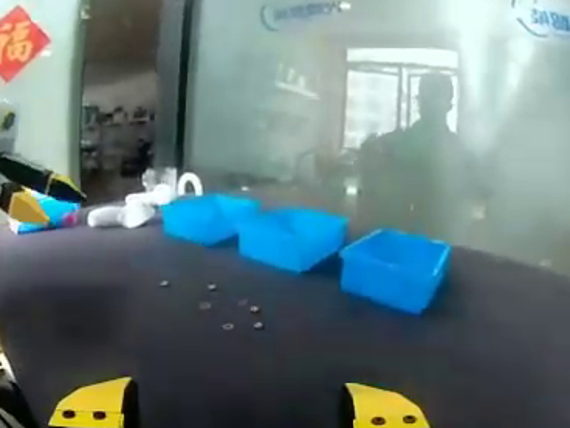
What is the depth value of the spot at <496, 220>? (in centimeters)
58.7
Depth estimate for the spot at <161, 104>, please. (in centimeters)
98.2
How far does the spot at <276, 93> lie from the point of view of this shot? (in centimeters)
81.8
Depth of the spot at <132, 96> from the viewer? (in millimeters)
1328
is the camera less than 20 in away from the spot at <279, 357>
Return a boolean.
True
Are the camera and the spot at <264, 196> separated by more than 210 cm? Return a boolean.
False
